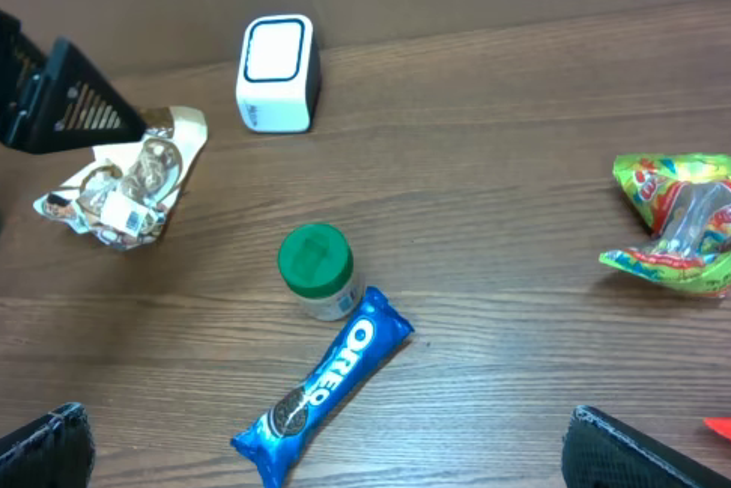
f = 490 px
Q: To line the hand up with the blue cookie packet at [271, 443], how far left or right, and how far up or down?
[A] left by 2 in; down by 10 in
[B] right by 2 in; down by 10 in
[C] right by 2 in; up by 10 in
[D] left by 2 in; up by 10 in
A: A
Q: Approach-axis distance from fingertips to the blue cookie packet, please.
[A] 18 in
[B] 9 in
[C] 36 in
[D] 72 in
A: B
